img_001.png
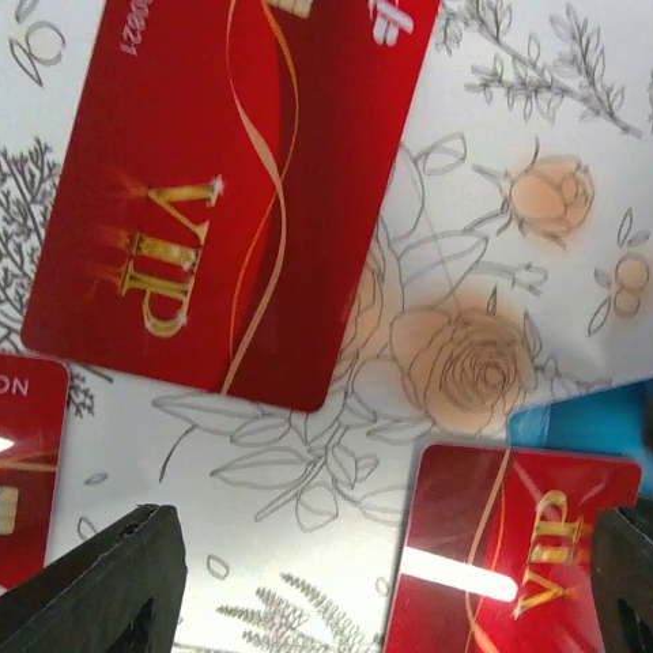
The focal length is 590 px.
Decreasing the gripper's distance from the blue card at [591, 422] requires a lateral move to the right.
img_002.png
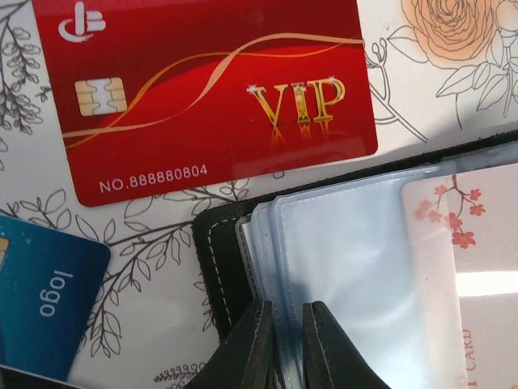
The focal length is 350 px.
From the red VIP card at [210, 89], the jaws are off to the right as seen in the photo.
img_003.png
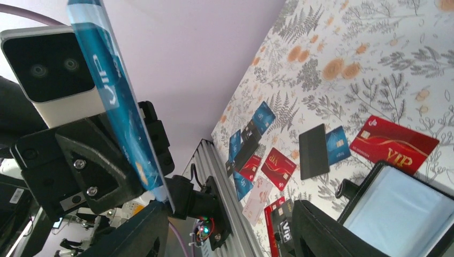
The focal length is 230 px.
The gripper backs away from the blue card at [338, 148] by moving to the left.
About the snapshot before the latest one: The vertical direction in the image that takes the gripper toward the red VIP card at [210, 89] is up.
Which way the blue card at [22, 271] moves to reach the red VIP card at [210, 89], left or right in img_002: right.
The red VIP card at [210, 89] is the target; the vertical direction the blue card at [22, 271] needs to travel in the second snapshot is up.
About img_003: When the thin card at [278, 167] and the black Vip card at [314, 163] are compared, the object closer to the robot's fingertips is the black Vip card.
